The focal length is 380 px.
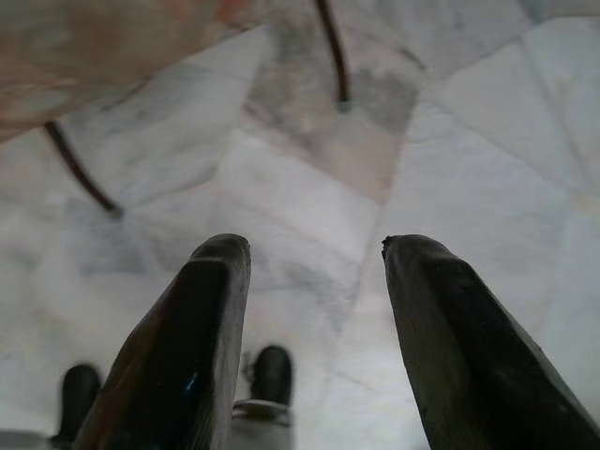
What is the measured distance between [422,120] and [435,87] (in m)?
0.08

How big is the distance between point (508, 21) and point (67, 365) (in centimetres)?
109.7

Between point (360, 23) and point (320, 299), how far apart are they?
536 mm

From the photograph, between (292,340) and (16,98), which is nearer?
(16,98)

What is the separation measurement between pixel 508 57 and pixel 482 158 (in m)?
0.27

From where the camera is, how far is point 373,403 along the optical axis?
24.47 inches

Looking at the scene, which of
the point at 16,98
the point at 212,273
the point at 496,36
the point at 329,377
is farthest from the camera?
the point at 496,36

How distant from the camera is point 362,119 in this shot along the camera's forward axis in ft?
2.29

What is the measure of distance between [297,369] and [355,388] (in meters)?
0.10

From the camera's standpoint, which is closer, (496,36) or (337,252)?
(337,252)

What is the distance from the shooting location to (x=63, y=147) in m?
0.55

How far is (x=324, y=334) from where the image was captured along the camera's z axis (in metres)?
0.64

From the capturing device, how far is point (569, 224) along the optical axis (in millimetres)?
674

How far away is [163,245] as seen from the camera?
664 mm

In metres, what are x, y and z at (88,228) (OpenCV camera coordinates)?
(-0.375, 0.013, 0.672)

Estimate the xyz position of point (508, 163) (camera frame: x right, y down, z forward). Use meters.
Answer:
(0.392, -0.108, 0.704)

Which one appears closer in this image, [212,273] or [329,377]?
[212,273]

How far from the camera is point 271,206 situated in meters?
0.67

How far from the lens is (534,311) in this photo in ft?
2.11

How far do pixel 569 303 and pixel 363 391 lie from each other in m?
0.39

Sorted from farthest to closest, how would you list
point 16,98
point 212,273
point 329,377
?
point 329,377 → point 16,98 → point 212,273

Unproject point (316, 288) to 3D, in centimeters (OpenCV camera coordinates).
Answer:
(3.0, 11.5, 65.1)

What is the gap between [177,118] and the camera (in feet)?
2.38
